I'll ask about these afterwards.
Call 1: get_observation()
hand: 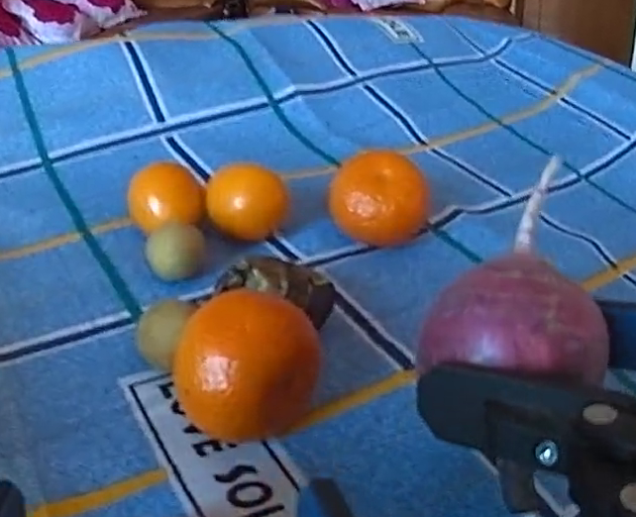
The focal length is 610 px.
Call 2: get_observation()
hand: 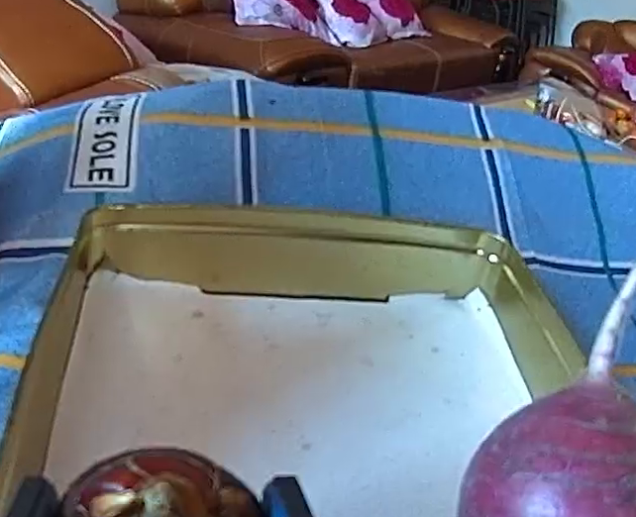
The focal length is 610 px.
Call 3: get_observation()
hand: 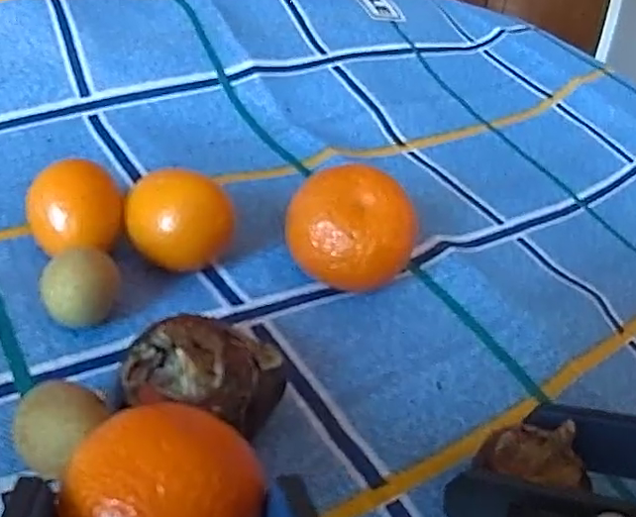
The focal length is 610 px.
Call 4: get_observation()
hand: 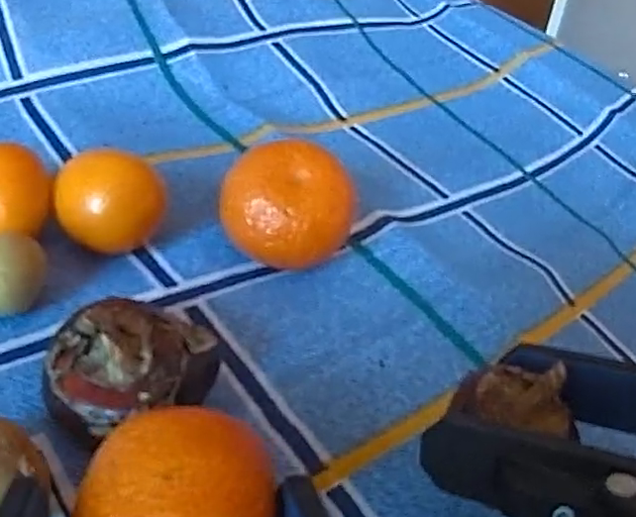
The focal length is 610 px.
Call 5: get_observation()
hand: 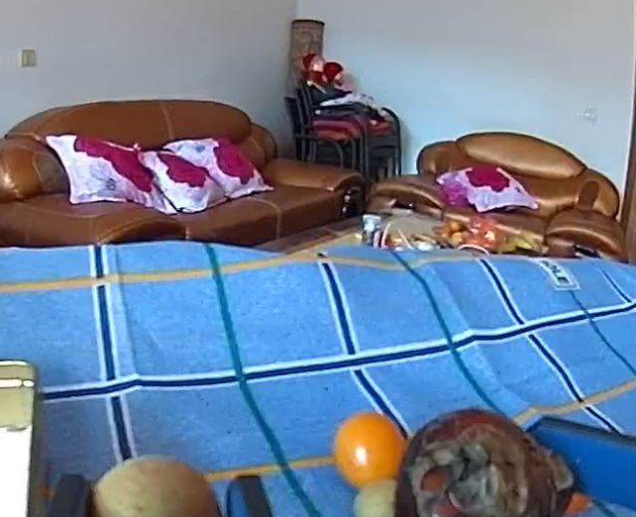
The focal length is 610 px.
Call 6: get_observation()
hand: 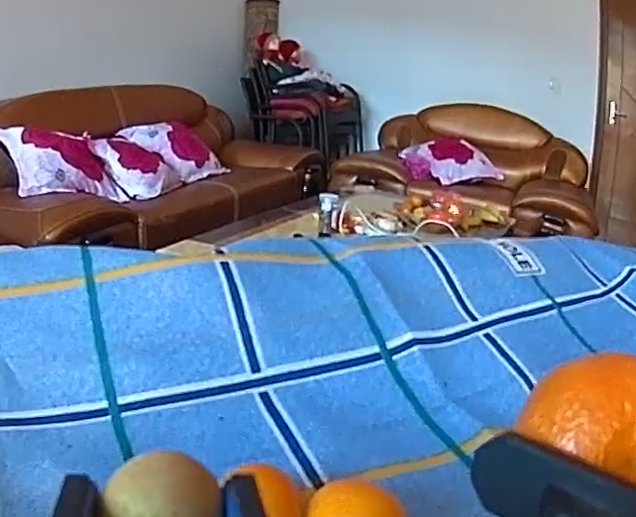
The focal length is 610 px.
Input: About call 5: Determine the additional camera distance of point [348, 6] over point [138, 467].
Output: 433.4 centimeters.
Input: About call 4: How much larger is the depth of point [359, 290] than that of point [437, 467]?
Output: 9.3 centimeters.
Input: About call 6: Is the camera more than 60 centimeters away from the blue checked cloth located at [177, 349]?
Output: No.
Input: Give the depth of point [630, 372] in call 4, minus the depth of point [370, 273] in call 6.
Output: -24.0 centimeters.
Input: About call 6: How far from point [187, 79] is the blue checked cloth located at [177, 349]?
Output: 387.8 centimeters.
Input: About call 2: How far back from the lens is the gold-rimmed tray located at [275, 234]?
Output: 27.5 centimeters.
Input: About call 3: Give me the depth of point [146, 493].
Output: 9.7 centimeters.
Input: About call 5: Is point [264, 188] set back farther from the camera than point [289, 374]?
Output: Yes.
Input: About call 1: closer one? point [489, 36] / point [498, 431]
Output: Point [498, 431].
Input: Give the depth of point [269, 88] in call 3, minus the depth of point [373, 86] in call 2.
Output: -206.8 centimeters.
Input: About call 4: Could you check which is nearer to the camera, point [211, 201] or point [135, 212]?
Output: Point [135, 212].
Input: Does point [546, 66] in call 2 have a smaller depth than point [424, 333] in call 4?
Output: No.
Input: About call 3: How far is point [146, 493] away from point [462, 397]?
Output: 12.7 centimeters.
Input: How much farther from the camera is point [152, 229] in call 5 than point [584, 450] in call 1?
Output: 212.9 centimeters.
